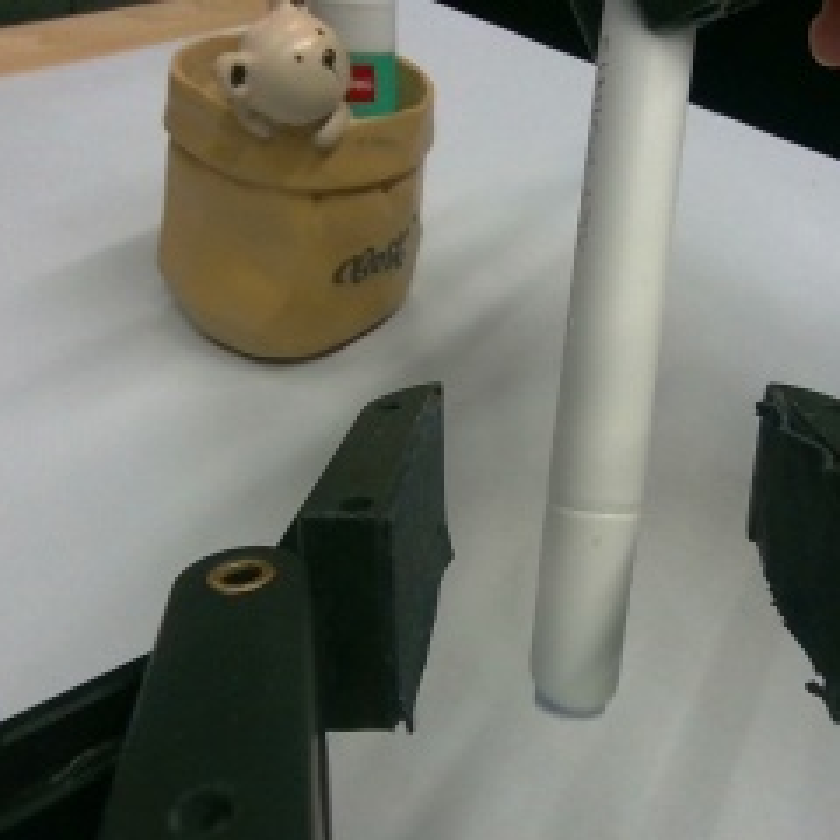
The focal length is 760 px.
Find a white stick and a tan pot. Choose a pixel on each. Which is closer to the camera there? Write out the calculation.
White stick: pixel (649, 47), depth: about 10.5 cm
Tan pot: pixel (292, 229), depth: about 21.0 cm
Depths: 10.5 < 21.0
Answer: white stick
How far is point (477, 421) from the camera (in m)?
0.242
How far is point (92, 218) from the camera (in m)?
0.278
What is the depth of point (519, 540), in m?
0.210
